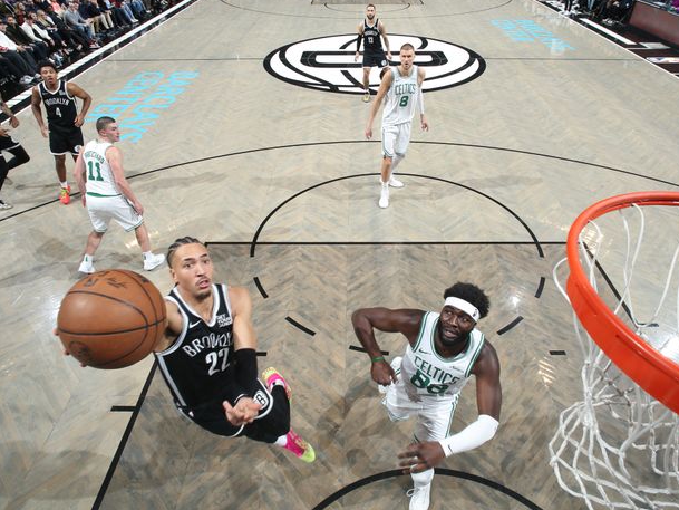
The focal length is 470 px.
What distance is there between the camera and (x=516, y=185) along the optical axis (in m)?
6.32

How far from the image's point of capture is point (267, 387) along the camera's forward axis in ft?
10.0

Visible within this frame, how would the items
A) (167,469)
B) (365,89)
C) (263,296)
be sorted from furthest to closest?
(365,89) > (263,296) > (167,469)

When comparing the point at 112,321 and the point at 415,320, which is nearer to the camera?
the point at 112,321

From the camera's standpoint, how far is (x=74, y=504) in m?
3.08

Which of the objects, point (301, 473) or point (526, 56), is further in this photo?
point (526, 56)

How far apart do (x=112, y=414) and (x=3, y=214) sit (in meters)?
3.78

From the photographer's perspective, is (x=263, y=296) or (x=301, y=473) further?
(x=263, y=296)

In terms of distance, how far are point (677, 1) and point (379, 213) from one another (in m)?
13.5

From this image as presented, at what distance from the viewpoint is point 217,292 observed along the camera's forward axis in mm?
2554

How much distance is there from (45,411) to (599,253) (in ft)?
17.7

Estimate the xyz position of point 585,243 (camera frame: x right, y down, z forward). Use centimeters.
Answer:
(276, -12, 518)

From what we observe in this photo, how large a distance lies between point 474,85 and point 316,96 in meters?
3.30

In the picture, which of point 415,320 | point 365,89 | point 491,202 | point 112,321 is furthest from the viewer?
point 365,89

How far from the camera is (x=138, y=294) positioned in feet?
7.43

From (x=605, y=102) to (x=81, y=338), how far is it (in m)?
9.83

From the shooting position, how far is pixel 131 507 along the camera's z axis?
304 cm

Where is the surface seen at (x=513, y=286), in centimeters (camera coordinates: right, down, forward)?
(173, 31, 462)

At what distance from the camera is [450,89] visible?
9465 mm

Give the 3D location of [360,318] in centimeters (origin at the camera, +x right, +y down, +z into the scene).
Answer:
(13, 37, 276)

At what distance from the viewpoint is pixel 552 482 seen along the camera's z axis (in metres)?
3.07

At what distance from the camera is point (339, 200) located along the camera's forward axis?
6062 mm

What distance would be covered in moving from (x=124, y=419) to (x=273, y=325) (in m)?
1.36
